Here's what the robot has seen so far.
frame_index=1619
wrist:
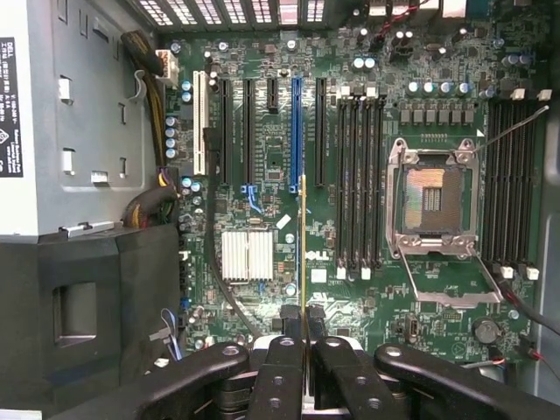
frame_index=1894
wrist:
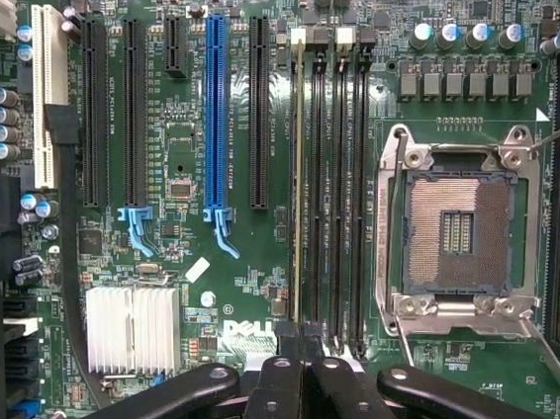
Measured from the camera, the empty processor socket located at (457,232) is 188 millimetres away.
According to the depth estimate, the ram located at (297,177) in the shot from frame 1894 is 187 millimetres from the camera.
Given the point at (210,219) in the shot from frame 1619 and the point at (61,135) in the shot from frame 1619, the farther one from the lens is the point at (210,219) in the shot from frame 1619.
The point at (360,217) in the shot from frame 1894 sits 189 millimetres from the camera.
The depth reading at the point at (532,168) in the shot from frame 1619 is 285 millimetres.
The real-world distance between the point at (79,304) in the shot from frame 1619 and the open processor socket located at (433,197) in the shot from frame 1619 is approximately 269 millimetres.
